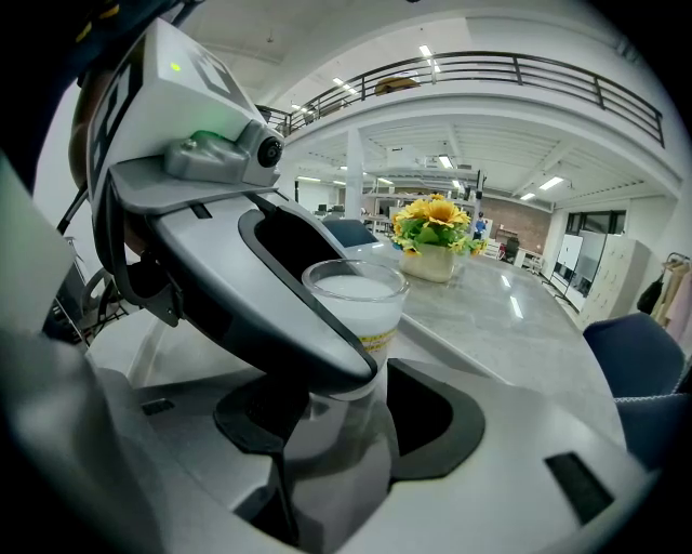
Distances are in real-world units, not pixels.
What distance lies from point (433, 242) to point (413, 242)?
0.04 m

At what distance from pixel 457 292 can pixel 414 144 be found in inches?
164.32

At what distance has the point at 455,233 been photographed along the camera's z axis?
0.856ft

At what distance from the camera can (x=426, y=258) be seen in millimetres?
314

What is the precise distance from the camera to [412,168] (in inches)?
80.86

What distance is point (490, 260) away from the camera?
1.921 ft

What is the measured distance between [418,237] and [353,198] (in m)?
2.89

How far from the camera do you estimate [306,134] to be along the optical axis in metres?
2.92

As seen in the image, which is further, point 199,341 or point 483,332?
point 483,332

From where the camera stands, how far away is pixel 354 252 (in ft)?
1.71

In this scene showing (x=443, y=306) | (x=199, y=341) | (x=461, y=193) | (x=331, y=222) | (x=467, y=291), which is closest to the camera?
(x=199, y=341)

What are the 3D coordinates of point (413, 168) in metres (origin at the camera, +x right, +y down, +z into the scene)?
(0.987, -1.638, 2.048)

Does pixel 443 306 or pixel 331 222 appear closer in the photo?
pixel 443 306

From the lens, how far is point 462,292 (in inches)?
11.29

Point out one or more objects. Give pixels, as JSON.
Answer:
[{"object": "cup", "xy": [358, 298]}]

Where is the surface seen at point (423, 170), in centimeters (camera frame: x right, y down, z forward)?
(112.0, -159.1, 200.8)

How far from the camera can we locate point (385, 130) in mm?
2347

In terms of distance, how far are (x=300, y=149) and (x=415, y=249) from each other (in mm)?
4487
